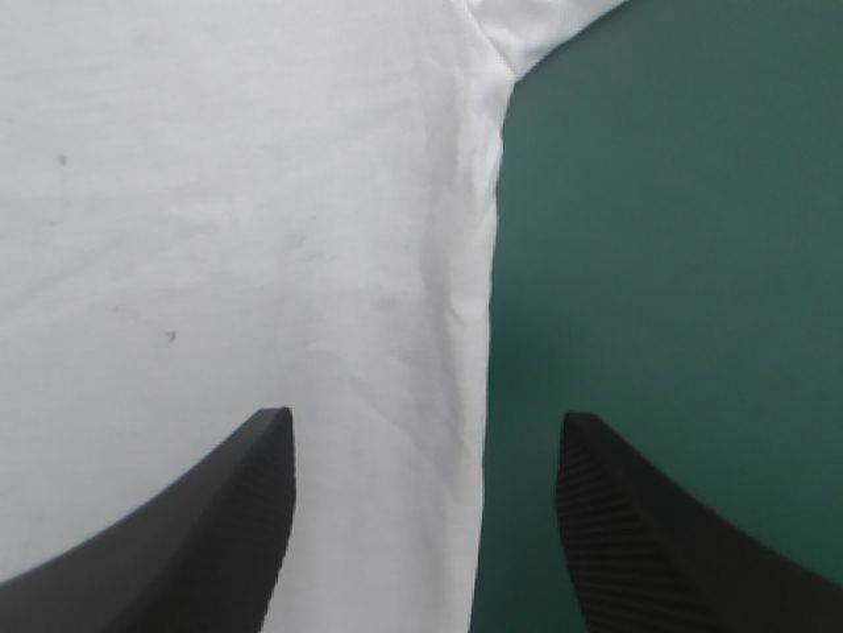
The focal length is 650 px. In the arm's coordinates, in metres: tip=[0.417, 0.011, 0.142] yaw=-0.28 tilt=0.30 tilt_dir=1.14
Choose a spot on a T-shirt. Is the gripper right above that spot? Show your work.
T-shirt: pixel (246, 185)
Going straight down, the gripper lands at: (414, 387)
Offset right in the picture ≈ -0.047 m
Offset up in the picture ≈ 0.055 m
Picture right, in the arm's axes = (cos(yaw), sin(yaw)) = (cos(-0.28), sin(-0.28)) = (0.961, -0.276)
Picture up, in the arm's axes = (-sin(yaw), cos(yaw)) = (0.276, 0.961)
Move = offset right × picture right + offset up × picture up = -0.047 × (0.961, -0.276) + 0.055 × (0.276, 0.961) = (-0.030, 0.066) m
New position = tip + move = (0.417, 0.011) + (-0.030, 0.066) = (0.387, 0.077) m
Distance to move = √((-0.030)² + 0.066²) = 0.072 m
Lined up (within 0.02 m)? 0.072 ≥ 0.02, so no
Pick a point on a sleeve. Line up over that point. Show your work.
Sleeve: pixel (524, 29)
Going straight down, the gripper lands at: (414, 387)
Offset right in the picture ≈ 0.027 m
Offset up in the picture ≈ 0.097 m
Picture right, in the arm's axes = (cos(yaw), sin(yaw)) = (cos(-0.28), sin(-0.28)) = (0.961, -0.276)
Picture up, in the arm's axes = (-sin(yaw), cos(yaw)) = (0.276, 0.961)
Move = offset right × picture right + offset up × picture up = 0.027 × (0.961, -0.276) + 0.097 × (0.276, 0.961) = (0.053, 0.086) m
New position = tip + move = (0.417, 0.011) + (0.053, 0.086) = (0.470, 0.097) m
Distance to move = √(0.053² + 0.086²) = 0.101 m
Already lined up (within 0.02 m)? 0.101 ≥ 0.02, so no
